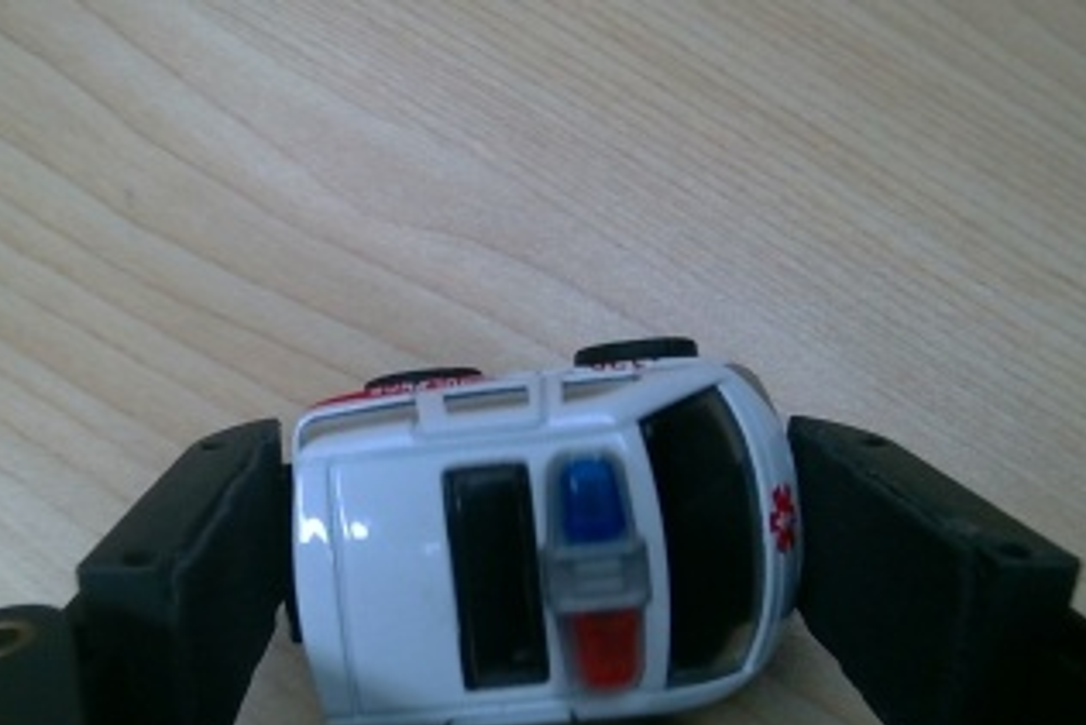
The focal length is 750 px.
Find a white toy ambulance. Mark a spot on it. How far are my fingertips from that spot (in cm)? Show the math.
Where the fingertips would meet: pixel (525, 456), depth ≈ 11.2 cm
White toy ambulance: pixel (551, 544), depth ≈ 7.8 cm
Forward = object depth − fingertip depth = 7.8 − 11.2 = -3.4 cm
Right of the fingertips ≈ 0.0 cm
Down from the fingertips ≈ 0.7 cm
Straight-line distance = √(forward² + right² + down²) = √((-3.4)² + 0.0² + 0.7²) = 3.5 cm
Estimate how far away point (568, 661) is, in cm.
8.4
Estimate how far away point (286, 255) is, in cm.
12.4
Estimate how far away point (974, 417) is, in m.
0.117
